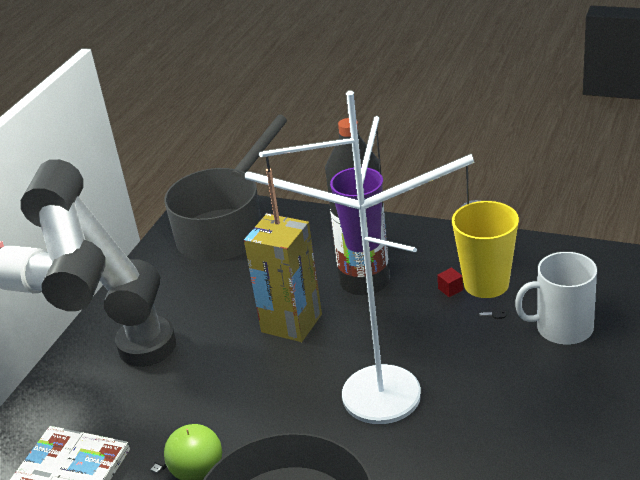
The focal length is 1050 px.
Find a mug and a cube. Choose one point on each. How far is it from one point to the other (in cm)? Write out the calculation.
Mug: pixel (561, 303), depth ~ 159.1 cm
Cube: pixel (450, 282), depth ~ 174.3 cm
Difference across the image ~ 15.1 cm
Depth difference = 174.3 - 159.1 = 15.2 cm
Straight-line distance = sqrt(difference across the image**2 + depth difference**2) = sqrt(15.1**2 + 15.2**2) = 21.4 cm
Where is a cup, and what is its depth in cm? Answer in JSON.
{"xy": [351, 215], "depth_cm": 150.9}
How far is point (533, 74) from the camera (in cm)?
409.1
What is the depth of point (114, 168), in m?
2.165
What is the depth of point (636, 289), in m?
1.723
